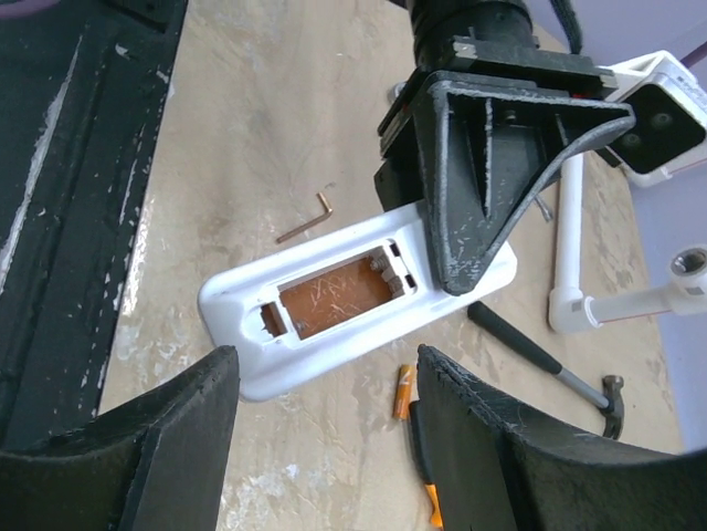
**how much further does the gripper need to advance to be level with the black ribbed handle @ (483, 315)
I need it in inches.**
7.6 inches

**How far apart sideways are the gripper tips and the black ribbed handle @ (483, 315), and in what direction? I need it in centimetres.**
Right 14.0 centimetres

